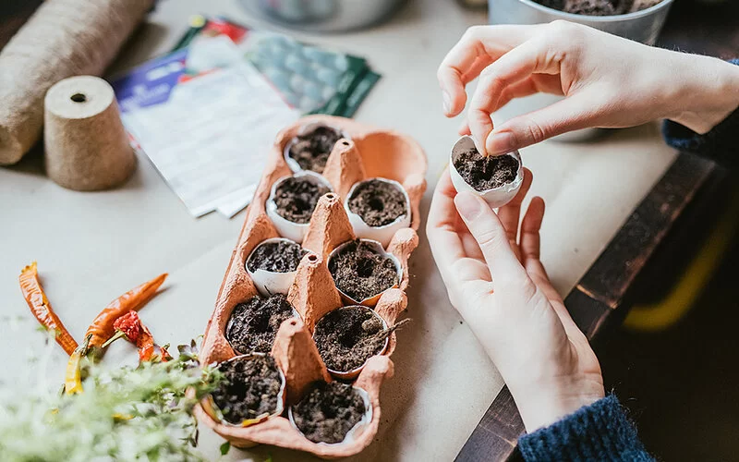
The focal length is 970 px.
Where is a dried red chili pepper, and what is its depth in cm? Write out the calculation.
Position in the image: (43, 307)
Edges: (22, 270), (71, 353)
Span in pixels = sqrt((71 - 22)^2 + (353 - 270)^2) = 96 px
Physical span: about 5.9 cm
Depth = focal length * physical span / span in pixels = 970 * 5.9 / 96 = 59.6 cm
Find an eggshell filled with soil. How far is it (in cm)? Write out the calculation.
Position in the image: (485, 173)
Edges: (449, 156), (519, 188)
Span in pixels = sqrt((519 - 449)^2 + (188 - 156)^2) = 77 px
Physical span: about 4.6 cm
Depth = focal length * physical span / span in pixels = 970 * 4.6 / 77 = 57.9 cm
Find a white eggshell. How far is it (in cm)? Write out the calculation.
Position in the image: (354, 430)
Edges: (297, 431), (371, 416)
Span in pixels = sqrt((371 - 297)^2 + (431 - 416)^2) = 76 px
Physical span: about 4.0 cm
Depth = focal length * physical span / span in pixels = 970 * 4.0 / 76 = 51.1 cm
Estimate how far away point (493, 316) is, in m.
0.540
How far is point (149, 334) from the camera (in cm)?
58.5
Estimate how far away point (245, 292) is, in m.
0.565
